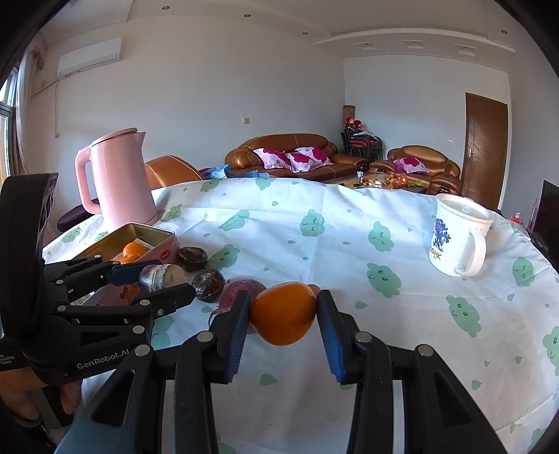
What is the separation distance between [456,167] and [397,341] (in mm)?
3806

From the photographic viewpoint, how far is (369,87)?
3.279m

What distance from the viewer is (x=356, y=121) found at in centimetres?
363.9

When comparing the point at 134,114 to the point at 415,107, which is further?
the point at 415,107

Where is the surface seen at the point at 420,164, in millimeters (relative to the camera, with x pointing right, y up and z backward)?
(2158, 1186, -2677)

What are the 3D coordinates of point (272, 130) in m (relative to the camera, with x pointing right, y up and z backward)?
(-0.150, 1.684, -2.988)

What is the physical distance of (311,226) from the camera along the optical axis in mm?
374

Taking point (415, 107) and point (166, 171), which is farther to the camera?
point (415, 107)

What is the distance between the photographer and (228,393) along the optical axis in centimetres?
13.2

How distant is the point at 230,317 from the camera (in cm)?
8.9

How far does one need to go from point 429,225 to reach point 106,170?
631mm

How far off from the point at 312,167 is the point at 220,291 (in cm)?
270.5

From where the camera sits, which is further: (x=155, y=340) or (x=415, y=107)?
(x=415, y=107)

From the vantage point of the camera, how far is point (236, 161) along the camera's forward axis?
97.46 inches

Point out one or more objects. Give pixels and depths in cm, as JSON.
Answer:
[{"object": "white mug", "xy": [457, 241], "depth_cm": 20.9}, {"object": "pink kettle", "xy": [119, 178], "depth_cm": 33.5}]

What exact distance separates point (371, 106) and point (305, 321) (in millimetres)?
4703

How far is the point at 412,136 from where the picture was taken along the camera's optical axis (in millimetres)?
3126

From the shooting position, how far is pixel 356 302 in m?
0.212
